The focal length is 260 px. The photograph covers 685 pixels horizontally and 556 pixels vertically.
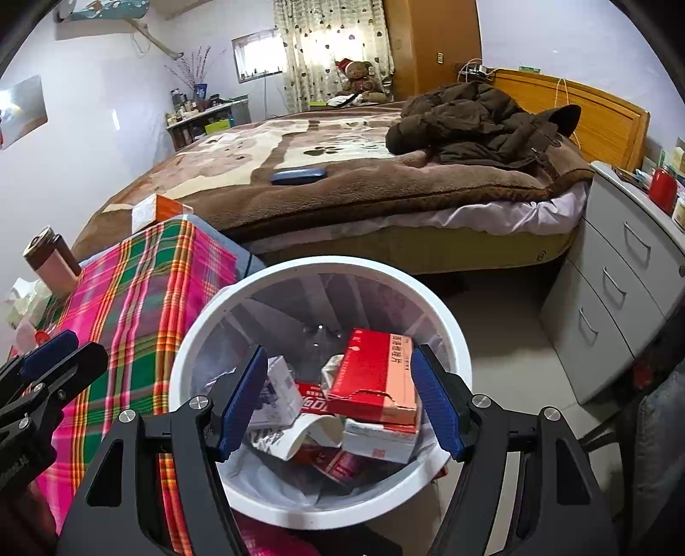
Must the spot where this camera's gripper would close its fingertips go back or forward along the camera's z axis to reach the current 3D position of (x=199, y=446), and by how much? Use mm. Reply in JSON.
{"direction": "back", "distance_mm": 76}

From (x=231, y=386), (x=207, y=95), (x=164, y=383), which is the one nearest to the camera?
(x=231, y=386)

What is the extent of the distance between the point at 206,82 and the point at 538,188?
2858mm

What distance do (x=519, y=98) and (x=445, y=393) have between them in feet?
5.236

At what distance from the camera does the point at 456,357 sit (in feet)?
0.558

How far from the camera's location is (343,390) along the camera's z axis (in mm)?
167

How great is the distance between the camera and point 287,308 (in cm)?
28.9

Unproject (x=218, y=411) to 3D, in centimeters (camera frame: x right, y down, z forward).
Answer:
(-3.6, 3.9, 6.9)

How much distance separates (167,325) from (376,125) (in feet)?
3.853

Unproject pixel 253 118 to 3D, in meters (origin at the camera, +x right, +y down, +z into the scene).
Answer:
(-0.821, -1.646, 2.154)

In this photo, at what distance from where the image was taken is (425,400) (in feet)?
0.300

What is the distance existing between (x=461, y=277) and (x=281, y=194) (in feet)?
2.342

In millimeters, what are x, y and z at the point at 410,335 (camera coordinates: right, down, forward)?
(73, 49, 249)

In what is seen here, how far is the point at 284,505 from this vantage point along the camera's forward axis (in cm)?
12.1

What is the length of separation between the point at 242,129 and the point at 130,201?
0.981m

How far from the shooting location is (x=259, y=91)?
1.979m

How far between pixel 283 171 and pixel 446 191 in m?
0.424

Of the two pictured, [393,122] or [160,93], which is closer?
[393,122]

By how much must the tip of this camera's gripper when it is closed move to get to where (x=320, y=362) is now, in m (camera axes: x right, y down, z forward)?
(-0.018, 0.046, 0.141)

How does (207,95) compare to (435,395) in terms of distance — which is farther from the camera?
(207,95)

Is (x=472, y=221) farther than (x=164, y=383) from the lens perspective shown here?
Yes

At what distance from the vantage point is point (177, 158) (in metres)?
1.074

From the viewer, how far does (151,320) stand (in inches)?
9.28

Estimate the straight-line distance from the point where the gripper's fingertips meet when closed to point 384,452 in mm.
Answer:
91

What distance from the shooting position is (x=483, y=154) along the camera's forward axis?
556 millimetres

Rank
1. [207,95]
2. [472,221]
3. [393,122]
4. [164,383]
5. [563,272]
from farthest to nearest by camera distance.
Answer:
[207,95], [393,122], [563,272], [472,221], [164,383]

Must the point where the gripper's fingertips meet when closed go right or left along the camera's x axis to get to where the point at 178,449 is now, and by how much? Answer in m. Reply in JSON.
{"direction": "left", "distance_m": 0.043}
